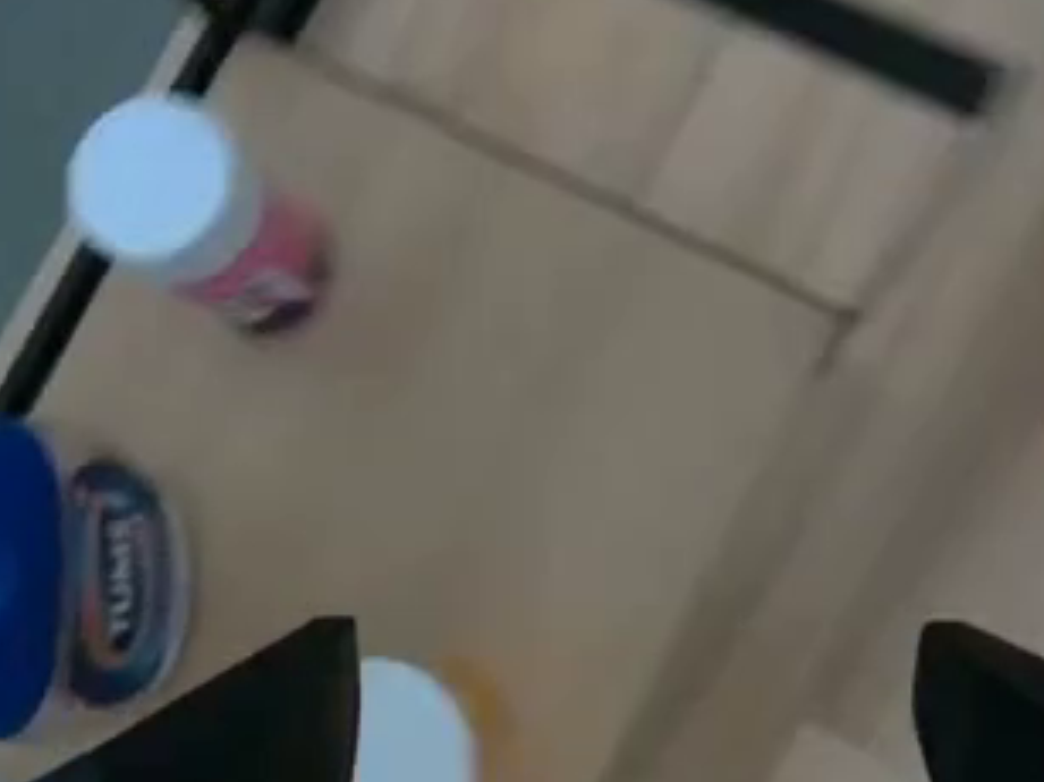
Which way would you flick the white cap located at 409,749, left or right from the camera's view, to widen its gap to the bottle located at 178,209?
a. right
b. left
a. right
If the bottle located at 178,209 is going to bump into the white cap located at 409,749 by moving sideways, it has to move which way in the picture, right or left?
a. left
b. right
b. right
